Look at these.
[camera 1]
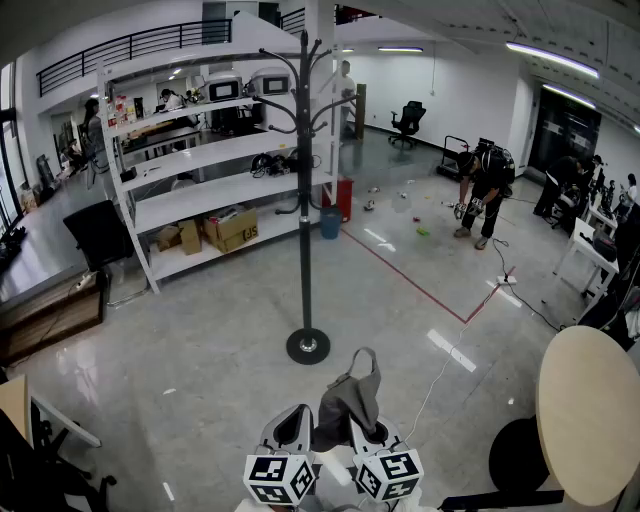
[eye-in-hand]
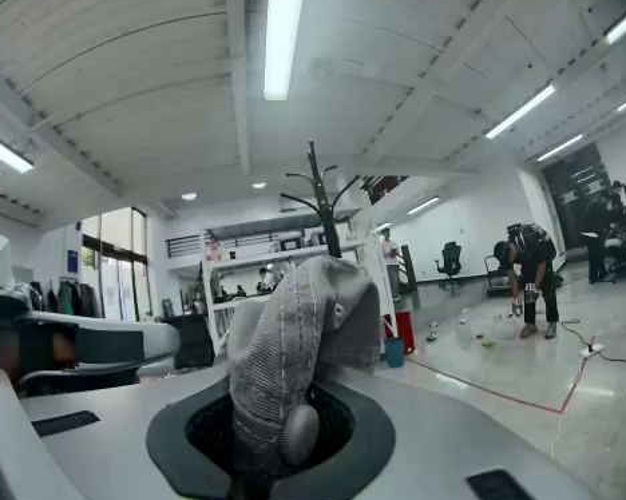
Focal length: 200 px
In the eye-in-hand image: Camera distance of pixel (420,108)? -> 1.93 m
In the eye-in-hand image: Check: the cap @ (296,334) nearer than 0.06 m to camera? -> no
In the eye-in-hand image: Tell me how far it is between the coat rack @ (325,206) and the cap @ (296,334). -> 0.89 m
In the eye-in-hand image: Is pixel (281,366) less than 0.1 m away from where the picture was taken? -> yes
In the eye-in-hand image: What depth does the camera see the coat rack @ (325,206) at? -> 0.94 m
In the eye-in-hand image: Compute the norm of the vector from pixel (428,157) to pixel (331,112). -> 2.33 m
